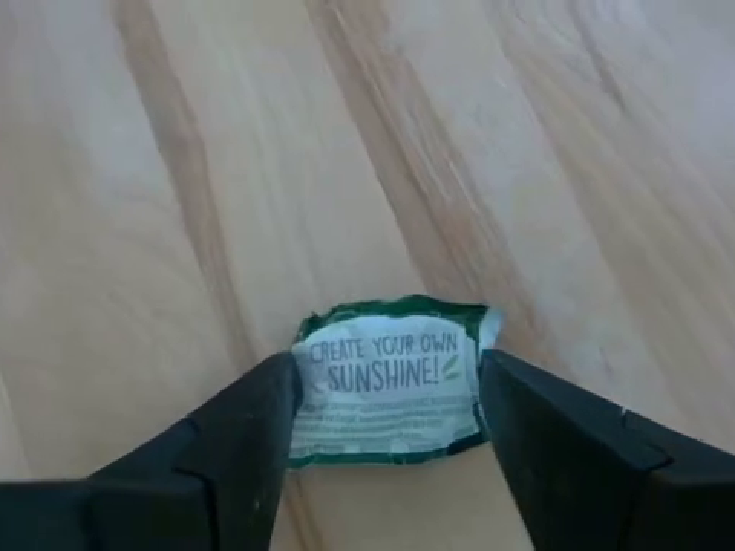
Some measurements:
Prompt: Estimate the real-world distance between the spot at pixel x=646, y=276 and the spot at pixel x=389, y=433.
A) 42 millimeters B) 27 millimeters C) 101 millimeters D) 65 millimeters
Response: D)

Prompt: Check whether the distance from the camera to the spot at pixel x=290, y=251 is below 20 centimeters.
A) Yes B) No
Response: A)

